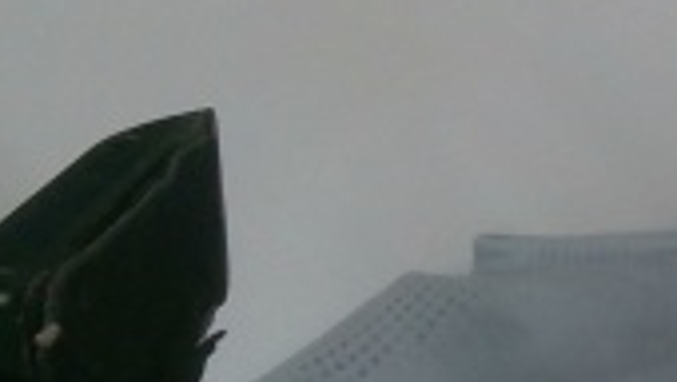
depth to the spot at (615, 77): 0.27 m.
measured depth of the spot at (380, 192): 0.27 m.
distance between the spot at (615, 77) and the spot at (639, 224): 0.06 m.
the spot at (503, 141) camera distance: 0.27 m.
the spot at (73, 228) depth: 0.07 m.
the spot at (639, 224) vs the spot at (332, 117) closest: The spot at (639, 224).
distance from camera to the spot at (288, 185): 0.28 m.
